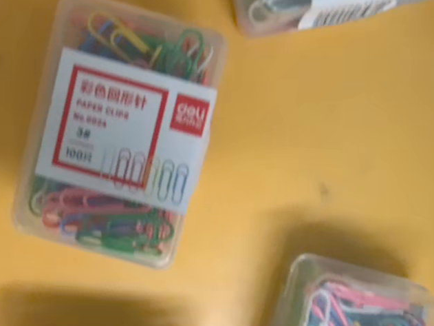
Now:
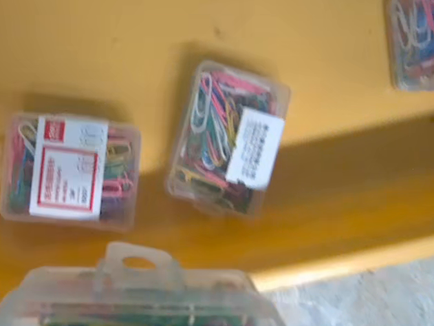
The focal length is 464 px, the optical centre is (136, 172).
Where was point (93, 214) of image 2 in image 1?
out of view
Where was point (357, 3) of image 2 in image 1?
out of view
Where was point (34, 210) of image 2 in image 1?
out of view
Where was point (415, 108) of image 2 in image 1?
out of view
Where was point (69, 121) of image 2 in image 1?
out of view
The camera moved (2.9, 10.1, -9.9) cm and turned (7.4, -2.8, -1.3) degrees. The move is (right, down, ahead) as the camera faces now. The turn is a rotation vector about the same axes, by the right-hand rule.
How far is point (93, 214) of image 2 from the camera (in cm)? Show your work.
Same point in image 1: out of view, so can't triangulate
Estimated depth ≈ 23.2 cm
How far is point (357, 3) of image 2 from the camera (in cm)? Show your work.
Same point in image 1: out of view, so can't triangulate
Estimated depth ≈ 26.1 cm
